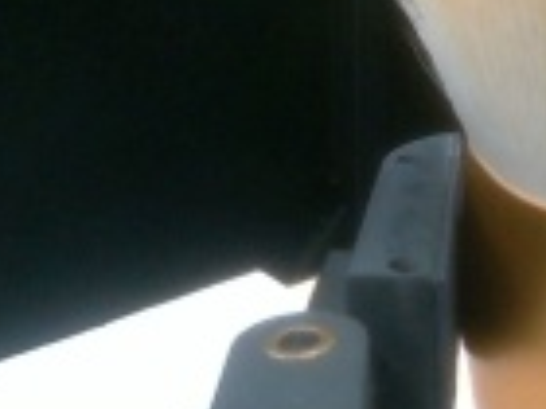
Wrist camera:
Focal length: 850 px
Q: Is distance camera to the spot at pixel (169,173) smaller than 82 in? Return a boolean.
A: True
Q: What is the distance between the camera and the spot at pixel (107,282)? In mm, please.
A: ~1471 mm
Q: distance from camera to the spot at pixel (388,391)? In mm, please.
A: ~79 mm
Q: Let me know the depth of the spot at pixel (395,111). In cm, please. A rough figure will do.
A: ~152 cm
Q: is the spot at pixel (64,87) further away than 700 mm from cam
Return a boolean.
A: True
